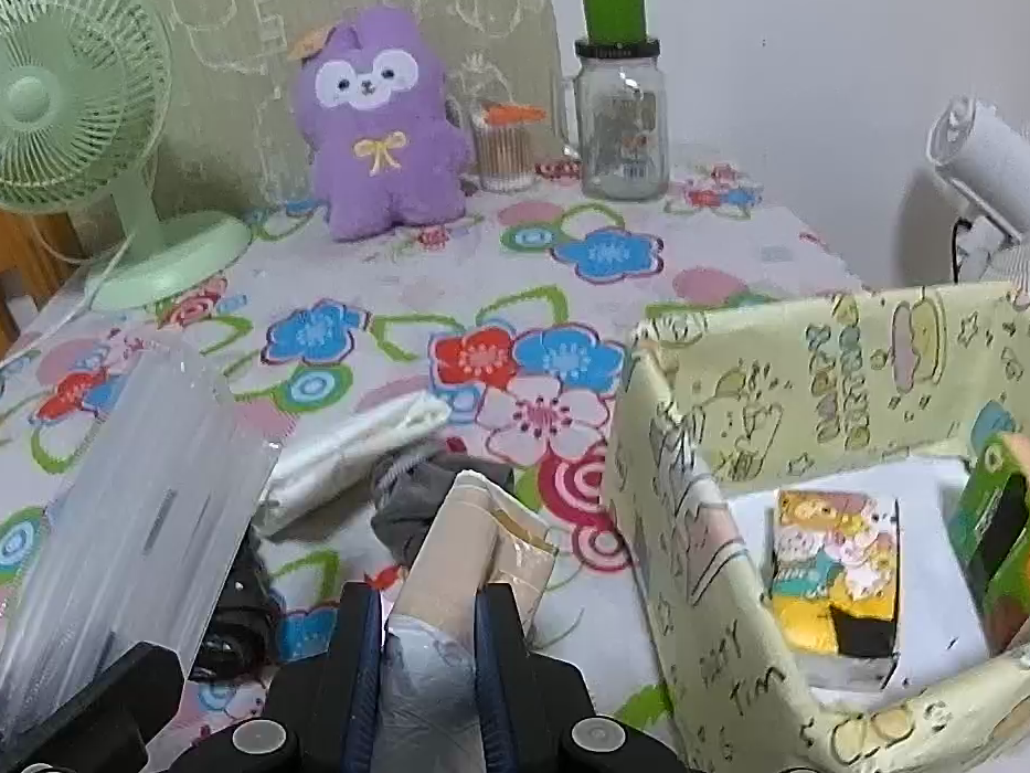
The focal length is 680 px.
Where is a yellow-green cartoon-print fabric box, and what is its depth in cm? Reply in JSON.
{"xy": [756, 398], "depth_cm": 23.0}
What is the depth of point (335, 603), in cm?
27.7
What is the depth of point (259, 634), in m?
0.236
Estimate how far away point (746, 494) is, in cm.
25.7
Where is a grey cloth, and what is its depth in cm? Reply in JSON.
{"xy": [413, 482], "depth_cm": 27.0}
